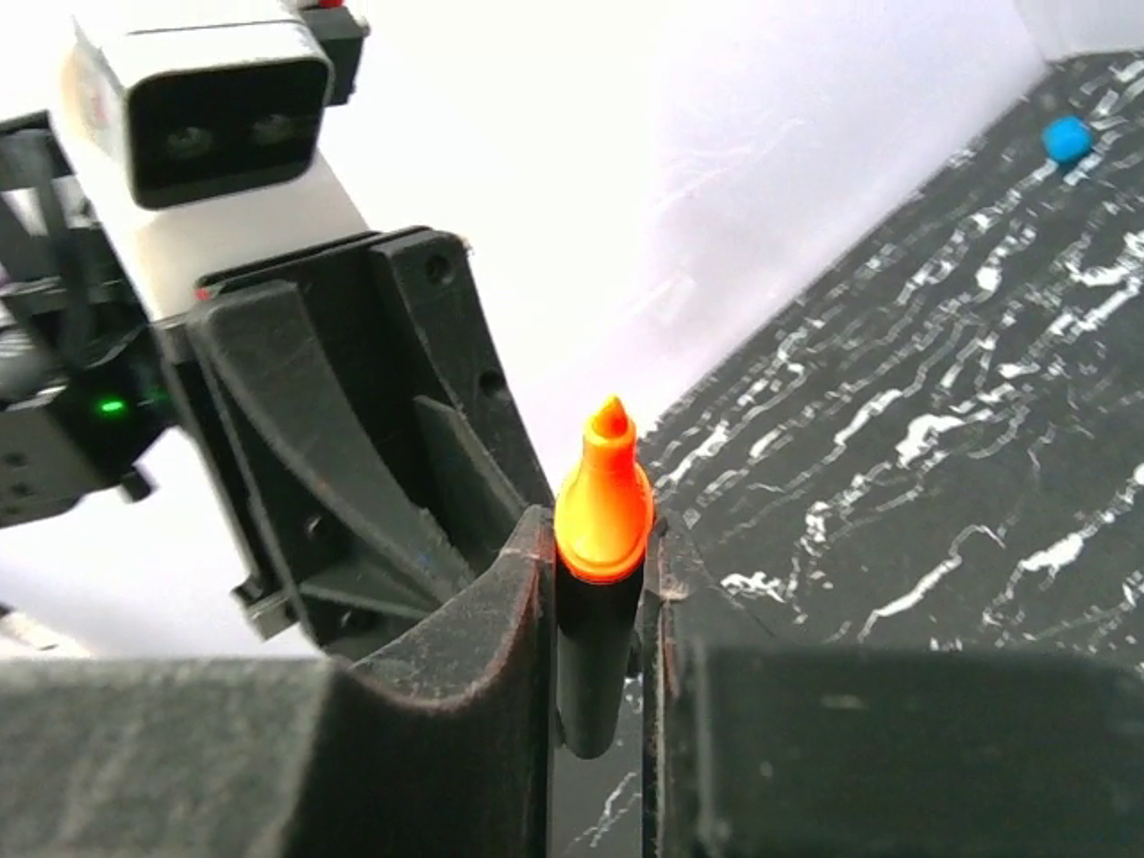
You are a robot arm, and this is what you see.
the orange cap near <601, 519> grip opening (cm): 1.5
